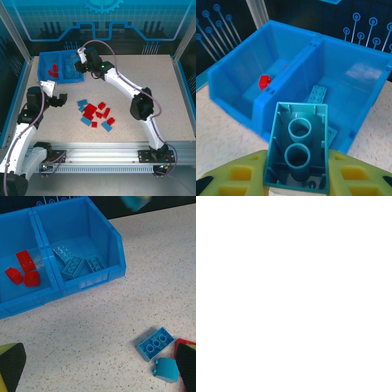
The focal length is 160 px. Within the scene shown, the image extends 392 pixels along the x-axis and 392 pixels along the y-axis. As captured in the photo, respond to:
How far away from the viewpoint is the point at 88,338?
318mm

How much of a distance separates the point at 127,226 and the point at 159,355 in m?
0.416

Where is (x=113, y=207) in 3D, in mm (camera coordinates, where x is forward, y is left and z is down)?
(537, -52, -296)

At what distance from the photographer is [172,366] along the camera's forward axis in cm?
25.7

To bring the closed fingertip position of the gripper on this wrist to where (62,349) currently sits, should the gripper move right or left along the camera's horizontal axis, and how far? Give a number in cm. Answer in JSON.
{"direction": "left", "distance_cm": 7.0}

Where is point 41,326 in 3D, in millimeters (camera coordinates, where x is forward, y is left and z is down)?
(336, 119, 68)

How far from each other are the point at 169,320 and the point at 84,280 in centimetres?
19.8

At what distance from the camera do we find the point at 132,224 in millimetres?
540

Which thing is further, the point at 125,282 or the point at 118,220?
the point at 118,220

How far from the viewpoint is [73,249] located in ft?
1.533

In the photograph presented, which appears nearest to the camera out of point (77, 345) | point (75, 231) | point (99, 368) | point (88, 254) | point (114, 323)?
point (99, 368)

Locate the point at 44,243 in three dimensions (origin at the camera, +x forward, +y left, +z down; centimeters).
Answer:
(31.6, 10.7, -10.1)

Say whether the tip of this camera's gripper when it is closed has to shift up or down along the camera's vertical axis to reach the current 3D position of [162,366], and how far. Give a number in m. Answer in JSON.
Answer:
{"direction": "down", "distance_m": 0.088}

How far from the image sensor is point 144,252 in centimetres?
45.7

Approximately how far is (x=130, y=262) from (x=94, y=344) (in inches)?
9.50

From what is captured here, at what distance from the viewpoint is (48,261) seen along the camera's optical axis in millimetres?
295

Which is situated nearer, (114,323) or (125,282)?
(114,323)

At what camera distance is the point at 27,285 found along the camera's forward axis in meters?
0.385

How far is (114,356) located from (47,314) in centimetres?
16.7

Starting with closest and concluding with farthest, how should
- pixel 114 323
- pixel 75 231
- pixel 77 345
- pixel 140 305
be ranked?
pixel 77 345 < pixel 114 323 < pixel 140 305 < pixel 75 231

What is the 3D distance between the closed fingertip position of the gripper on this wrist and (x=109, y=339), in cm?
23.0

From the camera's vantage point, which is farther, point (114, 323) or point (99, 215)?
point (99, 215)

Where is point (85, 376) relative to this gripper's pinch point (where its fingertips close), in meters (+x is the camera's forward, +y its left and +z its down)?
(0.186, 0.023, 0.111)

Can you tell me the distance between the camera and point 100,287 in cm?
39.0

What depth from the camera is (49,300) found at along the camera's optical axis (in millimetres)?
340

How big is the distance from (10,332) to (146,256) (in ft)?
1.274

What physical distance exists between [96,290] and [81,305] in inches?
2.07
